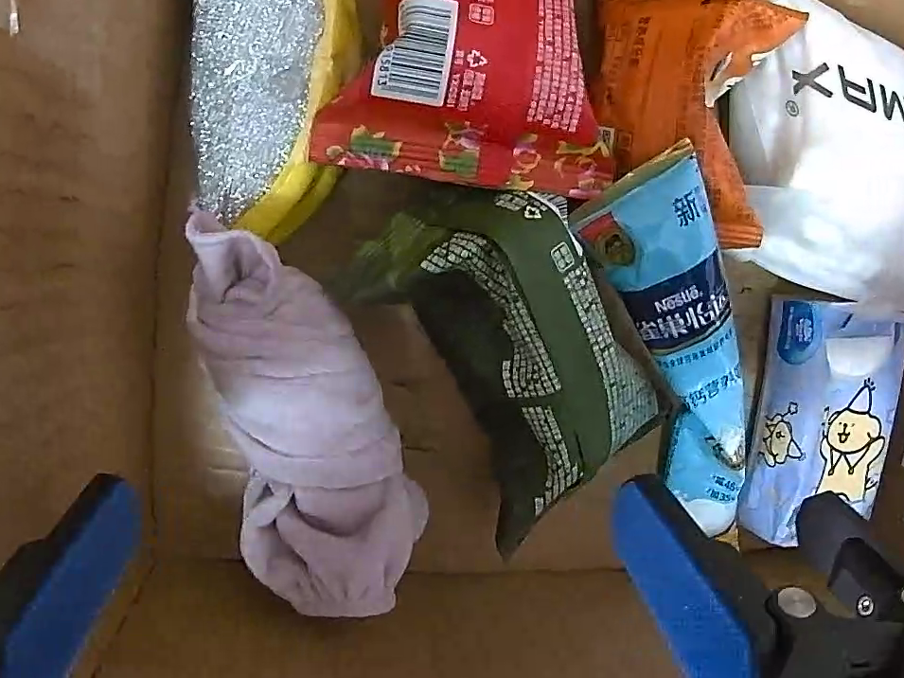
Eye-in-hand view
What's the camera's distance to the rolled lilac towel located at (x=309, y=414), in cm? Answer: 15.3 cm.
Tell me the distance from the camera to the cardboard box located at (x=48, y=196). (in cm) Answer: 11.0 cm.
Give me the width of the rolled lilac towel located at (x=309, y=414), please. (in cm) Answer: 4.5 cm.
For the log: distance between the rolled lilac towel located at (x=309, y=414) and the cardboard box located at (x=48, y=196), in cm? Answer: 8.6 cm.
